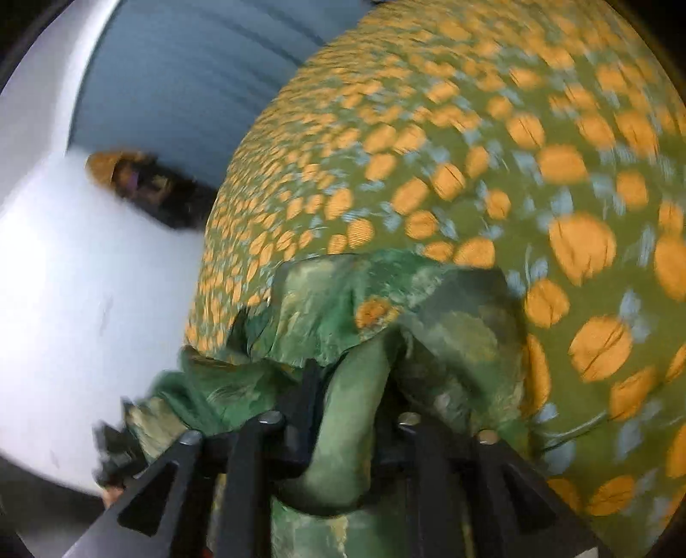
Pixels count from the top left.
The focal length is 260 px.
**Question:** From the camera's point of view, which is nearer: the spot at (191,231) or the spot at (532,339)?
**Answer:** The spot at (532,339)

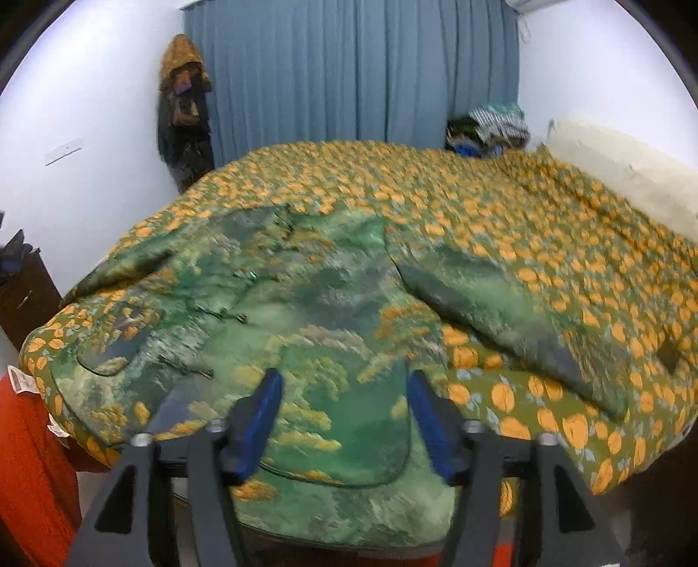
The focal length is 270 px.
**Question:** From the camera's point of view, which is nearer: the spot at (418,452) or the spot at (189,153)?
**Answer:** The spot at (418,452)

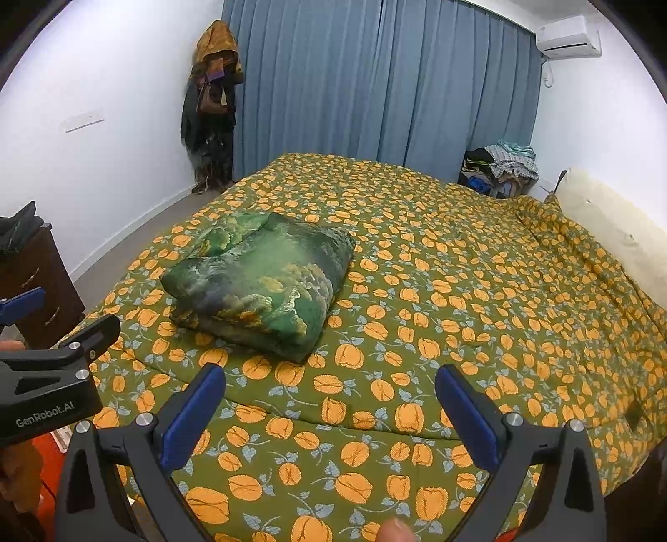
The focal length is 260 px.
**Question:** From the camera's point of view, which is nearer: the spot at (224,360) or the spot at (378,156)?
**Answer:** The spot at (224,360)

